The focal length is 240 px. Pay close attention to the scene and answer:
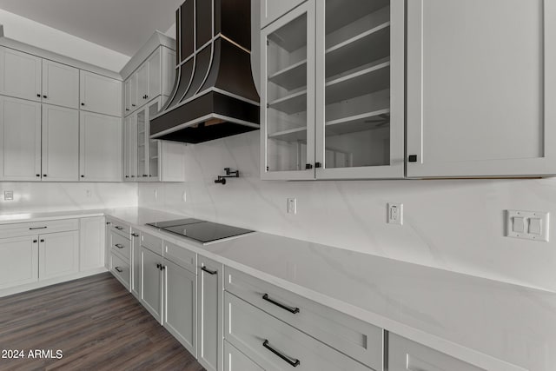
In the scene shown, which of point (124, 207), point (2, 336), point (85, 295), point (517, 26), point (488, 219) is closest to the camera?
point (517, 26)

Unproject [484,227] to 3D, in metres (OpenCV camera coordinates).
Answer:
(0.88, 0.18, 1.02)

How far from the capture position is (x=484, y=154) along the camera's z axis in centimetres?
79

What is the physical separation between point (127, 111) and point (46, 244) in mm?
1883

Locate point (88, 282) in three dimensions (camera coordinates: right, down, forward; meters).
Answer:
(-2.31, 1.19, 2.92)

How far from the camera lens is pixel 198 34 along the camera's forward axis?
78.0 inches

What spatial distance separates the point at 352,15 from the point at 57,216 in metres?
3.55

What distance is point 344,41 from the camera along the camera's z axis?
3.82 ft

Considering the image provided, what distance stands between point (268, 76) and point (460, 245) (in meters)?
1.36

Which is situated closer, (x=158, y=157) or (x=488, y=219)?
(x=488, y=219)

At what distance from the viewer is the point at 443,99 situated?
0.86m

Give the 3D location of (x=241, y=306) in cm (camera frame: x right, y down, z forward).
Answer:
(-19, 63, 125)

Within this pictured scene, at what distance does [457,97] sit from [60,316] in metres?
3.35

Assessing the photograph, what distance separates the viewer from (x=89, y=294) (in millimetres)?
2623

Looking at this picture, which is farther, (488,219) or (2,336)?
(2,336)

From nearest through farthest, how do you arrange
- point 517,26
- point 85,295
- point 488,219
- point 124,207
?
point 517,26
point 488,219
point 85,295
point 124,207

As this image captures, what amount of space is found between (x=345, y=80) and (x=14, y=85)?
364 centimetres

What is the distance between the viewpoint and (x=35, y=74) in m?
2.79

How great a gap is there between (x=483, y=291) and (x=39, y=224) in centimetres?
387

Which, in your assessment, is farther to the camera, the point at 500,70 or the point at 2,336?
the point at 2,336

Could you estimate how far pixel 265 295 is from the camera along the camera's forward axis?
1096 millimetres

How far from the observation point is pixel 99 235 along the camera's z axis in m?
3.13

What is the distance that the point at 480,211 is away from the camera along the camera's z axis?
102 centimetres
